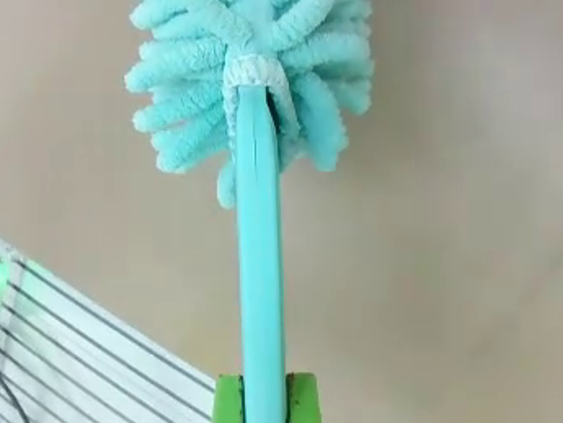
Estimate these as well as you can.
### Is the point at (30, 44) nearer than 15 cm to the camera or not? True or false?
False.

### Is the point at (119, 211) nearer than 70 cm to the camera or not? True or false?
True.

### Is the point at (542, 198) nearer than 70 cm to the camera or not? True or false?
True.

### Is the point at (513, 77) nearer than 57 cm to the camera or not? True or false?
True.

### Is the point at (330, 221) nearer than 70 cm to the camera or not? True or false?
True.

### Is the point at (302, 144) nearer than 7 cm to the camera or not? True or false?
False.

